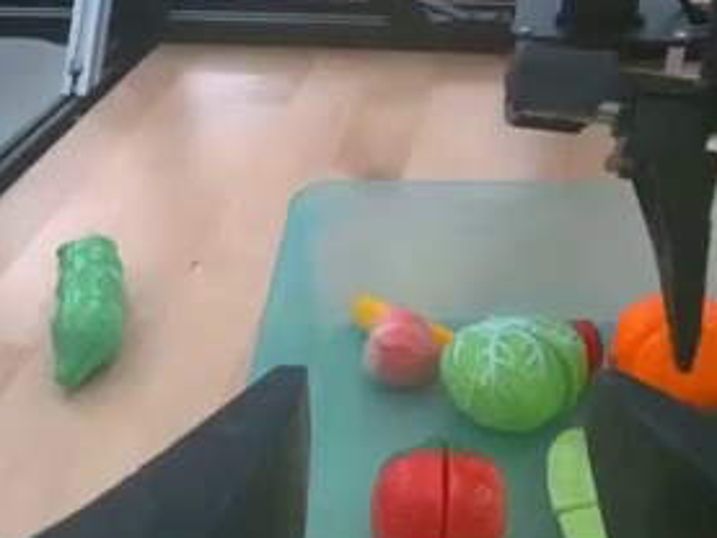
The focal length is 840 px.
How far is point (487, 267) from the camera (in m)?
0.365
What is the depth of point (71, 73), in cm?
60.7
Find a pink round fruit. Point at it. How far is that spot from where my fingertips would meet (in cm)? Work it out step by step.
Where the fingertips would meet: pixel (449, 428), depth ≈ 10.9 cm
Pink round fruit: pixel (402, 345), depth ≈ 33.7 cm
Forward = object depth - fingertip depth = 33.7 - 10.9 = 22.8 cm
Right of the fingertips ≈ 0.3 cm
Down from the fingertips ≈ 0.5 cm
Distance = sqrt(forward^2 + right^2 + down^2) = sqrt(22.8^2 + 0.3^2 + 0.5^2) = 22.8 cm
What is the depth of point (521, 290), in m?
0.369
